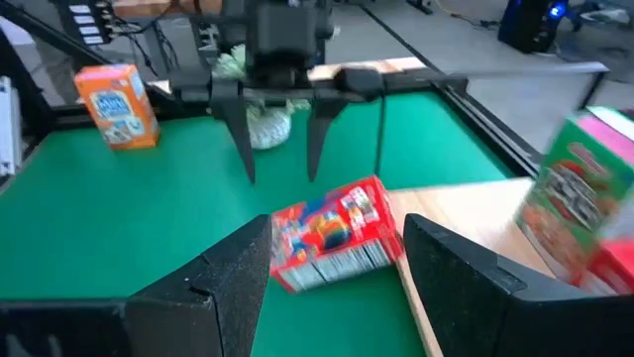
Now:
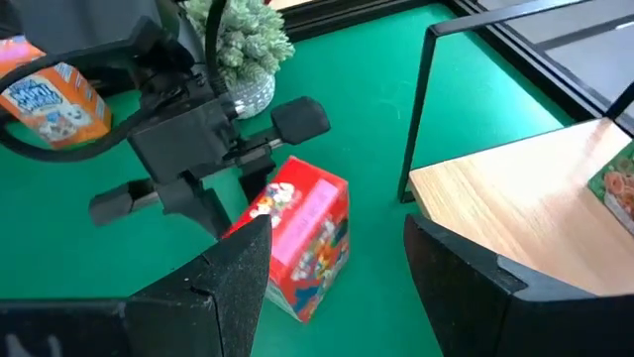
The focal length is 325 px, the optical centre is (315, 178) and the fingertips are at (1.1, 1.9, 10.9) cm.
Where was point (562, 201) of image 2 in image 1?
[493, 229]
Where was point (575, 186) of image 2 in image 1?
[506, 221]
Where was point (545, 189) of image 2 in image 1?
[484, 222]
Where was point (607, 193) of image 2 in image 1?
[524, 223]
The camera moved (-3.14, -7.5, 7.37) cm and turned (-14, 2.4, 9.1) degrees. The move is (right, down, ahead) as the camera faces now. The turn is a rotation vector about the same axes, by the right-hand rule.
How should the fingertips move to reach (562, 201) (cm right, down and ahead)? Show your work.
Match in image 1: (493, 229)
Lens distortion: small
Corrected for the turn = (493, 229) rotated by (14, -2.4, -9.1) degrees = (475, 122)
Disparity in x = 475 - 562 = -87 px
Pixels from centre = 475 - 315 = 160 px
Depth = (focal length * move right - pixels from centre * move ahead) / disparity = (325 * (-3.14) - 160 * 7.37) / (-87) = (-1020.5 - 1179.2) / (-87) = -2199.7 / (-87) = 25.3 cm
Right of the camera: about 19.5 cm
Down from the camera: about 1.9 cm
Offset = (right, down, depth) - fingertips = (19.5, 1.9, 25.3) - (1.1, 1.9, 10.9) = (18.4, 0.0, 14.4) cm
Between the fingers? no
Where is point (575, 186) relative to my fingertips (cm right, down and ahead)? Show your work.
Match in image 1: (506, 221)
Lens distortion: small
Corrected for the turn = (506, 221) rotated by (14, -2.4, -9.1) degrees = (488, 112)
Disparity in x = 488 - 575 = -87 px
Pixels from centre = 488 - 315 = 173 px
Depth = (focal length * move right - pixels from centre * move ahead) / disparity = (325 * (-3.14) - 173 * 7.37) / (-87) = (-1020.5 - 1275.01) / (-87) = -2295.51 / (-87) = 26.4 cm
Right of the camera: about 21.4 cm
Down from the camera: about 0.7 cm
Offset = (right, down, depth) - fingertips = (21.4, 0.7, 26.4) - (1.1, 1.9, 10.9) = (20.3, -1.2, 15.5) cm
Between the fingers? no
